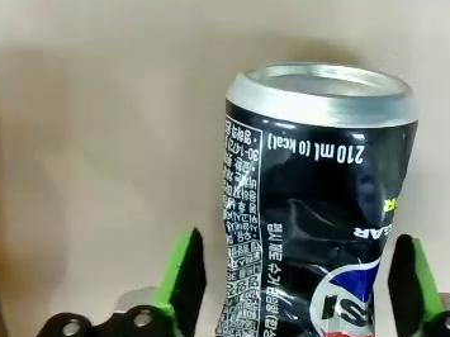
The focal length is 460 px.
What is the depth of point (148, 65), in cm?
14.2
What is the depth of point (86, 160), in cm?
15.3
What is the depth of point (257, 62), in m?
0.144
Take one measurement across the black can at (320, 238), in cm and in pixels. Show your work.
Real size ≈ 4.2 cm
Edge pixels: (226, 232), (384, 243)
Apparent size = √((384 − 226)² + (243 − 232)²) = 158 px
